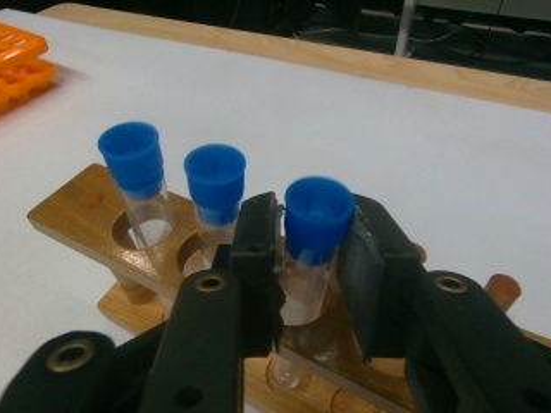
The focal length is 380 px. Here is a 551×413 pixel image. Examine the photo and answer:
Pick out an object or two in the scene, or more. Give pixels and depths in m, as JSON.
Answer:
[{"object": "wooden rack", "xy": [92, 221], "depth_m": 0.136}]

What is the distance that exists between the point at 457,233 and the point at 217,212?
7.42 inches

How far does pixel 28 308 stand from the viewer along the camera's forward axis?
8.21 inches

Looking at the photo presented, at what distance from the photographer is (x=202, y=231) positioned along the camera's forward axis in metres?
0.10

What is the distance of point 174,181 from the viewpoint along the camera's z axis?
0.906 ft

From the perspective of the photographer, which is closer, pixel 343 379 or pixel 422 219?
pixel 343 379

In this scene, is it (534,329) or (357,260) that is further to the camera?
(534,329)

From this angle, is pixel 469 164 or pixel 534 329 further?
pixel 469 164

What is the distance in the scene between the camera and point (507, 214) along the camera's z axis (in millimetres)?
241

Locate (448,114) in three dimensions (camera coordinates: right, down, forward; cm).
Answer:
(14.7, -7.9, 31.9)

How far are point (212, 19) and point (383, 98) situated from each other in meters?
1.43

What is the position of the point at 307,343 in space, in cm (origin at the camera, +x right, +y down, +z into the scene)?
(0.7, 3.2, 8.8)

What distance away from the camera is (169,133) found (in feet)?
1.04

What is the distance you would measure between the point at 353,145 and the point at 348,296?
22.6cm

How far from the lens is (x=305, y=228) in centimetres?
7.5

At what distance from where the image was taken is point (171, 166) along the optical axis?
289mm

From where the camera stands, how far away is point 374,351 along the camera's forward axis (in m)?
0.08

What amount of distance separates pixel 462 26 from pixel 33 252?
2.15 metres
